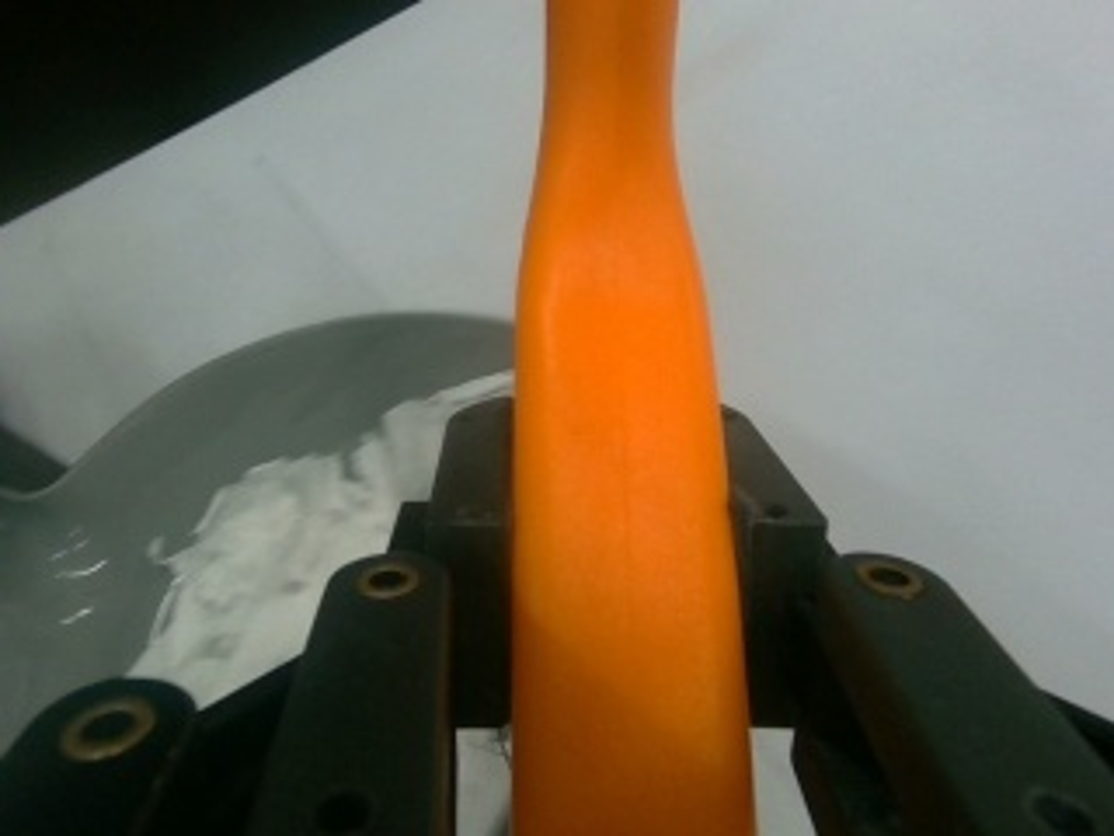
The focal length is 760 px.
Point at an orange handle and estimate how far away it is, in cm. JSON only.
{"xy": [631, 761], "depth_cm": 6.9}
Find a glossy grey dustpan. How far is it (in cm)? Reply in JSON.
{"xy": [60, 576], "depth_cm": 20.0}
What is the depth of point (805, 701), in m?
0.076
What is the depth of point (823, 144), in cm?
26.3
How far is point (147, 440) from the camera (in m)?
0.207
